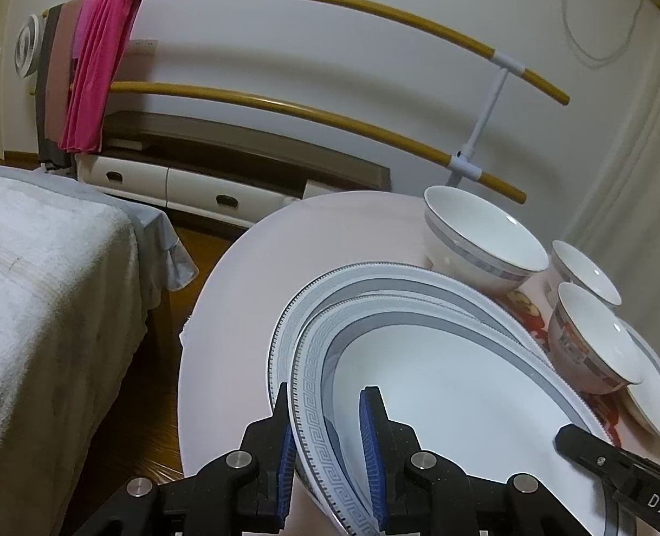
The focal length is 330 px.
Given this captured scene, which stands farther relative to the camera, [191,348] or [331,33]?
[331,33]

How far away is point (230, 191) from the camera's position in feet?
4.48

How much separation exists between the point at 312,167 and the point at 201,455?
1258mm

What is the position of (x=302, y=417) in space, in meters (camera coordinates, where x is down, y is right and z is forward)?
(0.048, -0.009, 0.104)

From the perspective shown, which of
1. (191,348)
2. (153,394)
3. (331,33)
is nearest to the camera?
(191,348)

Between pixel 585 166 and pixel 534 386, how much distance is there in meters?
1.73

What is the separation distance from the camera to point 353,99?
139.5 centimetres

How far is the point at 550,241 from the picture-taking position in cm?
158.0

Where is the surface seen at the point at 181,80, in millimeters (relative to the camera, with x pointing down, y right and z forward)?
(-958, -728, 1410)

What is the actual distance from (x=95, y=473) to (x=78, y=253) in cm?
54.1

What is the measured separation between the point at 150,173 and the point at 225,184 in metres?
0.37

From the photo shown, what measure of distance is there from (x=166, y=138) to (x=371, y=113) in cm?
89.6

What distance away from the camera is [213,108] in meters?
1.49

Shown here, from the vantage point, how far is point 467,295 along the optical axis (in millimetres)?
213

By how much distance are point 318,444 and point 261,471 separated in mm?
29

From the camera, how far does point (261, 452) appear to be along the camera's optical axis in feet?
0.26

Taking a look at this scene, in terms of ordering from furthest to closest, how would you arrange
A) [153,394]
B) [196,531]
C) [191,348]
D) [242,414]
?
[153,394], [191,348], [242,414], [196,531]

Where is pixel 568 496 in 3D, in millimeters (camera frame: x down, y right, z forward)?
(115, 128, 117)

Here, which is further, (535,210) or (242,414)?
(535,210)

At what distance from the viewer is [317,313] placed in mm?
157

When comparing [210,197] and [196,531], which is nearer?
[196,531]

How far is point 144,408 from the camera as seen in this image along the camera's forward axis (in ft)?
2.53

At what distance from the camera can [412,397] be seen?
0.540 ft
